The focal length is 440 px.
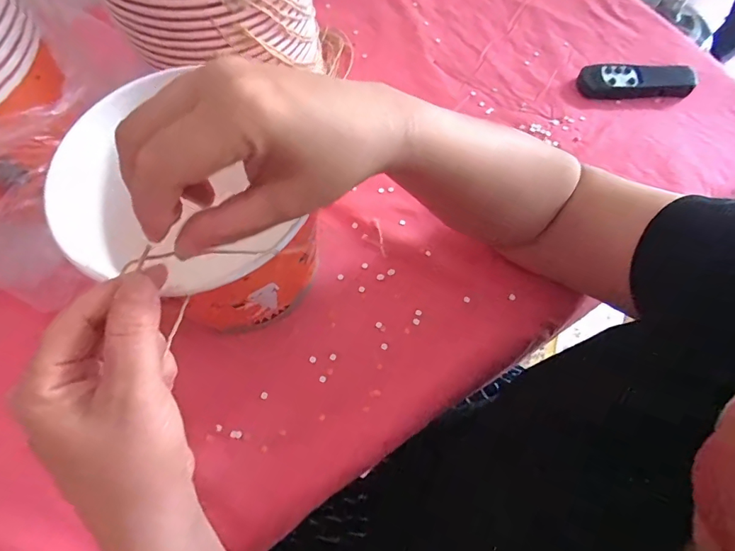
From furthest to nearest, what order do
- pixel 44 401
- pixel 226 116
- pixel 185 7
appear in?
1. pixel 185 7
2. pixel 44 401
3. pixel 226 116

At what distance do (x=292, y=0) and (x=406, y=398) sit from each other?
321mm

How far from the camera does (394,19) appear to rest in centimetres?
51.3

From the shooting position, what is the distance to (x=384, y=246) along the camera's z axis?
392 millimetres

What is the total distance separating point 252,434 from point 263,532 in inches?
2.60

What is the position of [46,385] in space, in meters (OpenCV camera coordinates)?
(-0.133, 0.045, 0.182)

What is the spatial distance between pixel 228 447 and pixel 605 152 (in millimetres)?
426

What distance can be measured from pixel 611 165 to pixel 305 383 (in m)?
0.352

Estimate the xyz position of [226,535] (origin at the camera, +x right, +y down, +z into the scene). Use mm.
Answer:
(-98, 180, 305)

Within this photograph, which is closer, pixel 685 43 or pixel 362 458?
pixel 362 458

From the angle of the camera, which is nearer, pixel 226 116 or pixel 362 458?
pixel 226 116

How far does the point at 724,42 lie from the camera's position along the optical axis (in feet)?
5.926

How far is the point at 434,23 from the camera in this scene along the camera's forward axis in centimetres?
51.6

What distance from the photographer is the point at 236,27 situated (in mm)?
319

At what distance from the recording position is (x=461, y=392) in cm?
34.8

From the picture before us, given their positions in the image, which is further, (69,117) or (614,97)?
(614,97)

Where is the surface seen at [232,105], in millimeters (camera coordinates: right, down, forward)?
(-48, -60, 157)

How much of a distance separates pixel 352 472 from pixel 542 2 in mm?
567

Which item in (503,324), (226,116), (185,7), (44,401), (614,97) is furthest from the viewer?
(614,97)

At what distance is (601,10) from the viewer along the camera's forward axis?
1.728 ft

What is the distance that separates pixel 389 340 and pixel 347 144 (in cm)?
20.4

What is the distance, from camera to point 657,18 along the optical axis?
1.707 ft

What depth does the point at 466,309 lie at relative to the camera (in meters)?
0.372
